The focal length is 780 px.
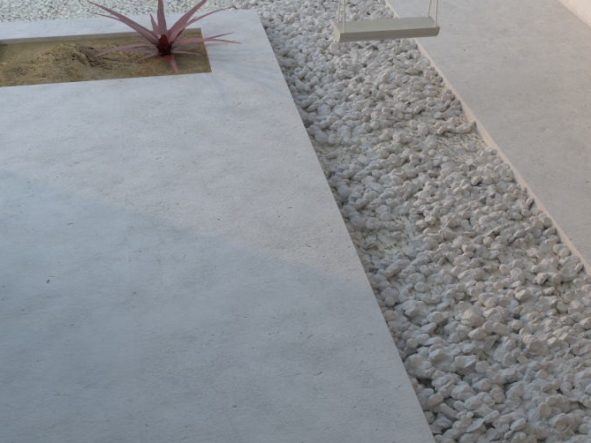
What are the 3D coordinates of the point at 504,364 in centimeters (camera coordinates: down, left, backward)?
(45, -66, -240)

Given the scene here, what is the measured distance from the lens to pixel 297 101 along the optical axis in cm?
380

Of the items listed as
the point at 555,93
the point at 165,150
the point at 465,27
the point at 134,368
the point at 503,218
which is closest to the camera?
the point at 134,368

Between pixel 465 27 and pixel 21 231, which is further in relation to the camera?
pixel 465 27

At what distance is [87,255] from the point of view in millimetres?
2728

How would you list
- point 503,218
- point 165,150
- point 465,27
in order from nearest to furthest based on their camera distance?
point 503,218 → point 165,150 → point 465,27

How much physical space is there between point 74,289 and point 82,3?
2796 millimetres

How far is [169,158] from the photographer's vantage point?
3240mm

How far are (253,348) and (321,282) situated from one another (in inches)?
14.5

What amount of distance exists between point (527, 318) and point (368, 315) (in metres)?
0.56

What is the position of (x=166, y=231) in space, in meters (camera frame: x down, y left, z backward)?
(0.04, 0.46, -2.84)

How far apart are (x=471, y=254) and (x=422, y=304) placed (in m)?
0.36

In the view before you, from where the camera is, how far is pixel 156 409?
2.17 meters

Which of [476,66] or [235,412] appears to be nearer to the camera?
[235,412]

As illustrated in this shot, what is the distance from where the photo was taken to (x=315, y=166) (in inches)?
126

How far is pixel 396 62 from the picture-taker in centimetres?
422

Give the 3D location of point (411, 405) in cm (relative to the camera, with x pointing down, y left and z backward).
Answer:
(52, -33, -216)

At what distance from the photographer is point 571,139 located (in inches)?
138

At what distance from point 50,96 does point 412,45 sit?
193 centimetres

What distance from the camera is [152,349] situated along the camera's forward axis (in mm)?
2361

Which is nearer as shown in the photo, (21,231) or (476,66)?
(21,231)

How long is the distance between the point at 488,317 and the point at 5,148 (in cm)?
206

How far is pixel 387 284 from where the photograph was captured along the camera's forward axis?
2726mm
